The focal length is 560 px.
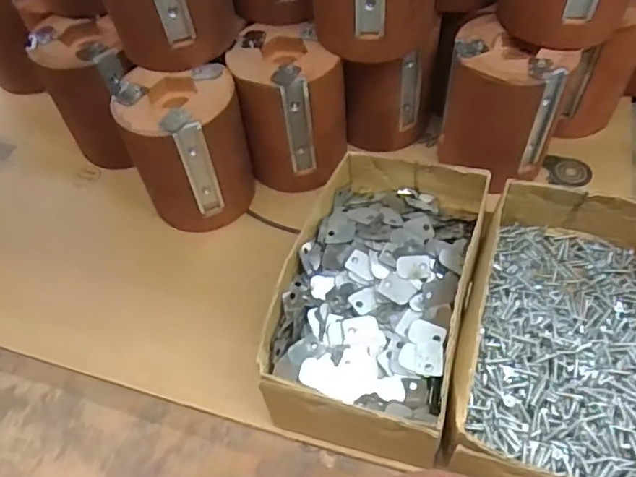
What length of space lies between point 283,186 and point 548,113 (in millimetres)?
193

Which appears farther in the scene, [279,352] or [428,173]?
[428,173]

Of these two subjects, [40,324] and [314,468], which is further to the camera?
[40,324]

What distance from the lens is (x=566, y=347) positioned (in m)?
0.314

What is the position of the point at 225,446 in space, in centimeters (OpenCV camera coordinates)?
(-5.6, 12.5, 33.8)

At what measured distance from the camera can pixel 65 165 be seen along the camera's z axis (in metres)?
0.464

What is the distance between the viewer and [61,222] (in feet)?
1.439

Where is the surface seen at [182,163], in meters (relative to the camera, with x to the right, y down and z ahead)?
(-0.086, -0.048, 0.358)

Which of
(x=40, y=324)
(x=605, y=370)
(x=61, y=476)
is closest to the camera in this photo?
(x=605, y=370)

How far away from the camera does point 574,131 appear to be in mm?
444

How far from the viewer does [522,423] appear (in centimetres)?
28.5

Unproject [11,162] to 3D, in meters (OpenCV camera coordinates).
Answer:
(-0.256, -0.063, 0.471)

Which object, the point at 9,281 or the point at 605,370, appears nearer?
the point at 605,370

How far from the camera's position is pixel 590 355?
0.310m

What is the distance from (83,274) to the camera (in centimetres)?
41.5

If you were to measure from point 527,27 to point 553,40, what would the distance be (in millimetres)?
18

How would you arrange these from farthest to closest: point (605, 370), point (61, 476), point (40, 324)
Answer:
1. point (40, 324)
2. point (61, 476)
3. point (605, 370)

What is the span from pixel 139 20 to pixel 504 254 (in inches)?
10.82

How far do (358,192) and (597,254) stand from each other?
164mm

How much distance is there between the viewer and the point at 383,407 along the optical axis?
296 mm

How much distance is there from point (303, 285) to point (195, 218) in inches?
4.21

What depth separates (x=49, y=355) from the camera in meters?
0.379

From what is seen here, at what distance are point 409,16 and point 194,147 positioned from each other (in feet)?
0.510
